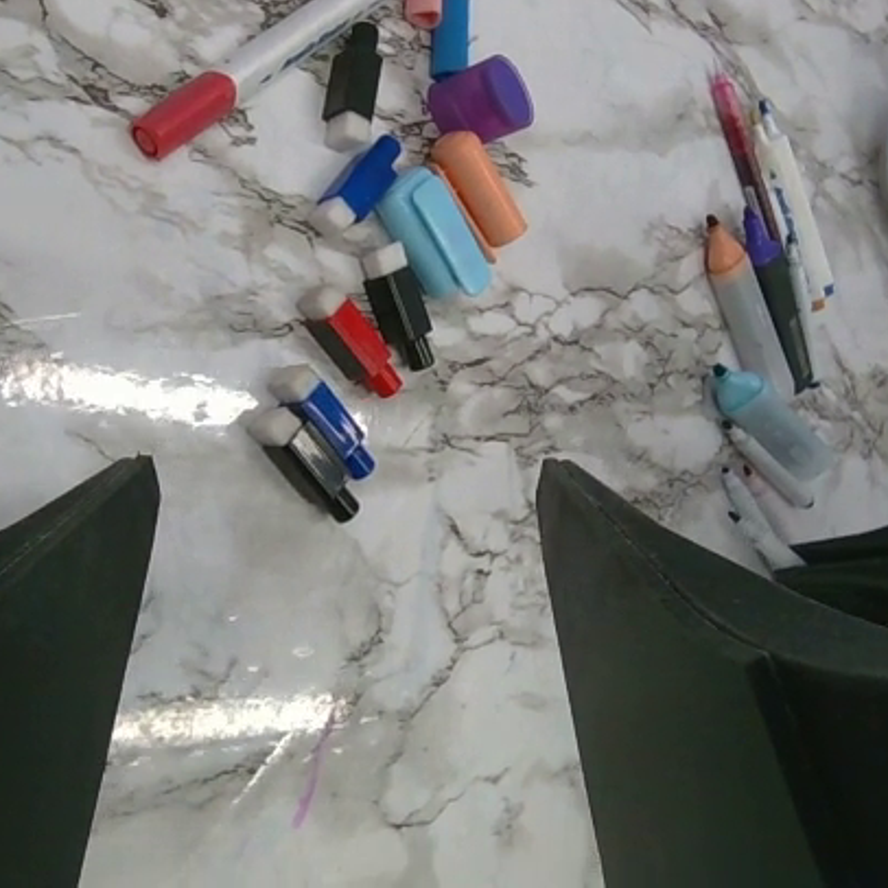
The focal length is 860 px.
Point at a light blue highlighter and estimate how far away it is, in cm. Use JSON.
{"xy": [418, 211], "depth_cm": 27.1}
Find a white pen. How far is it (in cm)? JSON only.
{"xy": [799, 493], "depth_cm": 43.2}
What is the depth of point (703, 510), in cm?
39.0
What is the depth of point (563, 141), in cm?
34.5
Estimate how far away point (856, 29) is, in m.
0.536
